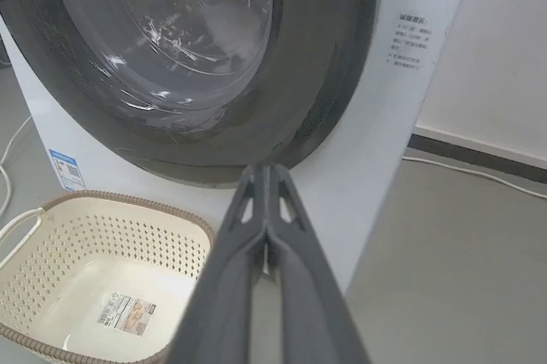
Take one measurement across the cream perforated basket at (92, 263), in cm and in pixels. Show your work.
Physical size ≈ 25.5 cm
Edges: (51, 362), (121, 195)
Size in pixels = √((121 − 51)² + (362 − 195)²) = 181 px
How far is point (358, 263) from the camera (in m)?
0.506
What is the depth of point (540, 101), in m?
0.763
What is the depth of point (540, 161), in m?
0.829
